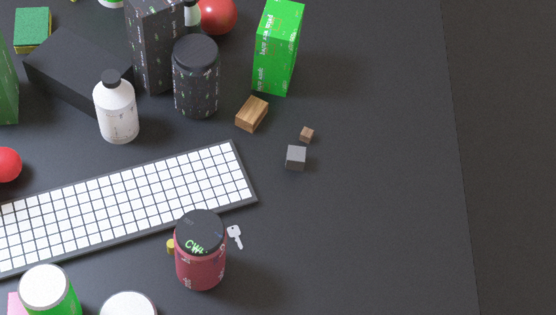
3D dist the box at (277, 46) to the can at (48, 291) - 0.534 meters
far object the can at (48, 291) vs the spot at pixel (179, 207) - the spot at pixel (179, 207)
camera depth of the box at (277, 46) - 1.140 meters
Distance (the cube at (306, 134), the spot at pixel (117, 191)) - 0.334 meters
farther of the spot at pixel (251, 253) and the spot at pixel (395, 58) - the spot at pixel (395, 58)
lens-to-cube at (306, 134) distance - 1.184 meters
the spot at pixel (196, 251) distance from lens - 0.920 meters
depth to the spot at pixel (277, 47) - 1.143 meters
